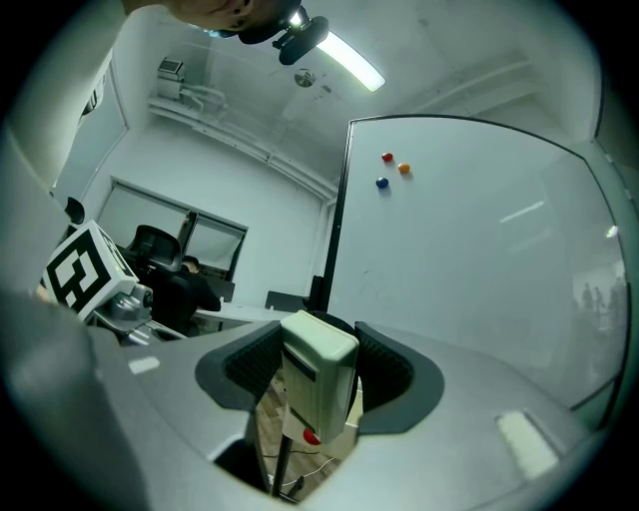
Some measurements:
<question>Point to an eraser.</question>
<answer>(318, 375)</answer>
